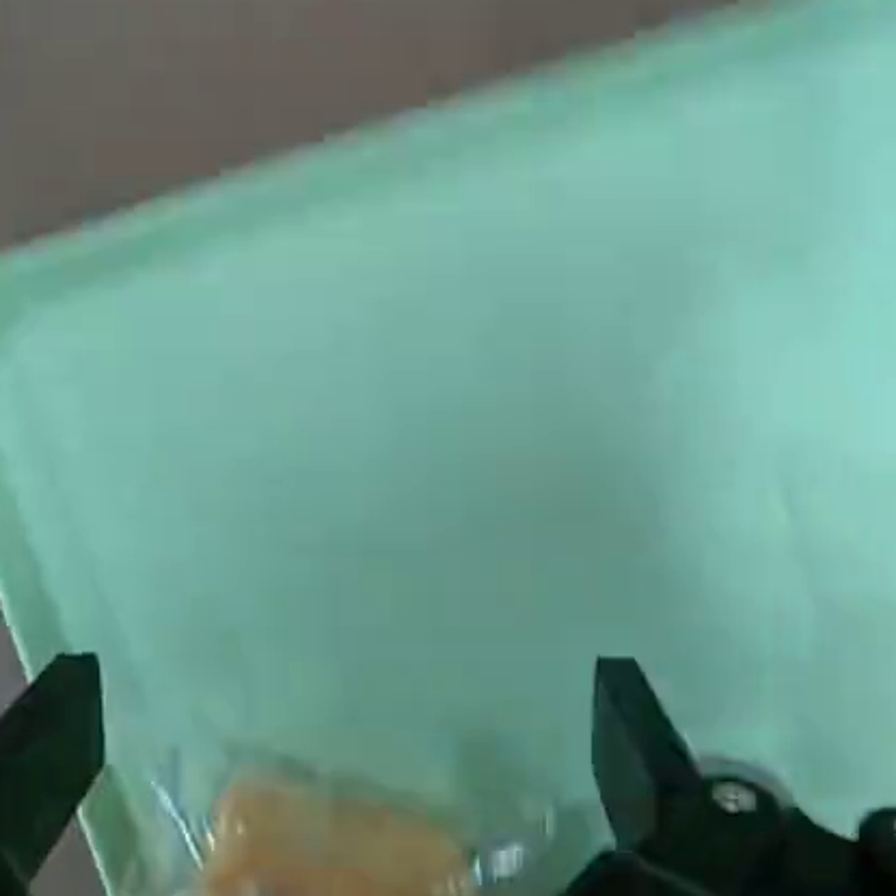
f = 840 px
Input: What is the forward (approach-axis) distance from the jaw tips to the green tray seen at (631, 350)? No need to be exact.
Output: 9 cm
Input: Does reaching the green tray mean moving the hand left or right?
Output: Right
